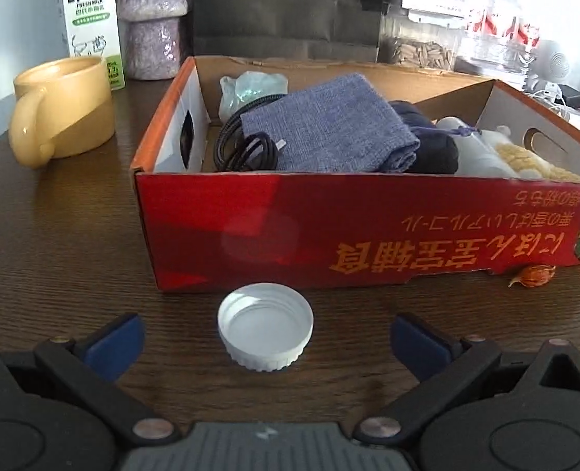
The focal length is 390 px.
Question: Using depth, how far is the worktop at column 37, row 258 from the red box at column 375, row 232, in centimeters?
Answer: roughly 19.8 cm

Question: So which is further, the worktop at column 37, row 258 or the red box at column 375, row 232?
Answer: The worktop is deeper.

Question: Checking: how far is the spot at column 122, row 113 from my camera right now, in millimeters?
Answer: Looks like 400 mm.

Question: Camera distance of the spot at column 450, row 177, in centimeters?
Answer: The depth is 16.1 cm.

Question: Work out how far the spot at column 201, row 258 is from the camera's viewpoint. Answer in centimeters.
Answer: 17.6 cm.

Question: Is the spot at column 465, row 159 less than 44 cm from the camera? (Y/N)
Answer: Y.

